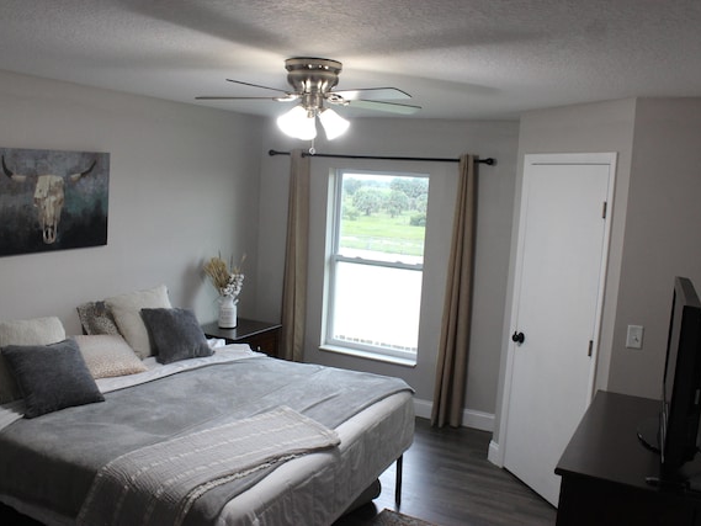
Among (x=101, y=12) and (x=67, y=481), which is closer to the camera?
(x=101, y=12)

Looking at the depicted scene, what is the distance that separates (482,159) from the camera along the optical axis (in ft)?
17.0

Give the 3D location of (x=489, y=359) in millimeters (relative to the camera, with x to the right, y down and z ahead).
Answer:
(1102, 760, 5304)

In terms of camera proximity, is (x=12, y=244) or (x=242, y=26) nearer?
(x=242, y=26)

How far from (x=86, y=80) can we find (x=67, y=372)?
1734 mm

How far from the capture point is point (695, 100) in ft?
11.2

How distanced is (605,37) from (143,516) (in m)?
2.39

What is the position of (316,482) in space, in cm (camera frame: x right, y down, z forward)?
(-15, 97, 298)

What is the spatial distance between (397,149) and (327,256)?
1.12m

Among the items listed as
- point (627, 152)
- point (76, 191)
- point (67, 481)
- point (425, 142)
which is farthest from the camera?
point (425, 142)

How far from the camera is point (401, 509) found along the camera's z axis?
13.0ft

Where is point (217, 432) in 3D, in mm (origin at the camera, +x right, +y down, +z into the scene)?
(-621, 793, 3128)

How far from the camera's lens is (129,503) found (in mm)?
2640

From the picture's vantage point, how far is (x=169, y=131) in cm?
498

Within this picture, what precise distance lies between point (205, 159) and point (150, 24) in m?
3.13

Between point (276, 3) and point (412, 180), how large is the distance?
145 inches

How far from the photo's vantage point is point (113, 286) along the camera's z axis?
4.64 m

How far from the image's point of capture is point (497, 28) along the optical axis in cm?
209

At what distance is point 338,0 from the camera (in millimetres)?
1855

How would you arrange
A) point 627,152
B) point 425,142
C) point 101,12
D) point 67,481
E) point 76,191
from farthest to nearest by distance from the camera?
point 425,142, point 76,191, point 627,152, point 67,481, point 101,12

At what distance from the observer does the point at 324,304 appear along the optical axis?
233 inches

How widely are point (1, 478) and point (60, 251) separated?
162cm

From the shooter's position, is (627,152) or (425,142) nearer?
(627,152)
